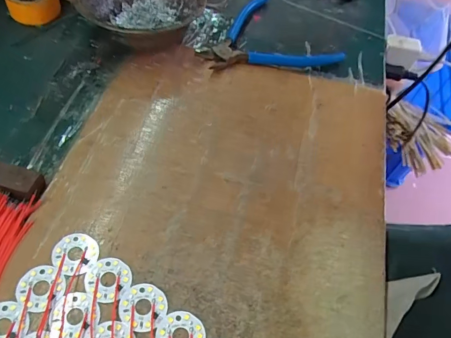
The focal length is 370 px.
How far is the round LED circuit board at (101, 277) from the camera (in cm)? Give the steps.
Opposite edges: (87, 293), (121, 260)
Real span ≈ 3.1 cm
Span in the image = √((121 - 87)² + (293 - 260)²) = 47 px
Depth = focal length × real span / span in the image = 370 × 3.1 / 47 = 24.4 cm
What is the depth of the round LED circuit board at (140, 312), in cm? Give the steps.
Opposite edges: (118, 307), (167, 307)
Real span ≈ 3.2 cm
Span in the image = 167 - 118 = 49 px
Depth = focal length × real span / span in the image = 370 × 3.2 / 49 = 24.2 cm
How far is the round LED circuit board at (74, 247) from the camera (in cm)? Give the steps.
Opposite edges: (51, 254), (99, 254)
Real span ≈ 3.3 cm
Span in the image = 99 - 51 = 48 px
Depth = focal length × real span / span in the image = 370 × 3.3 / 48 = 25.4 cm
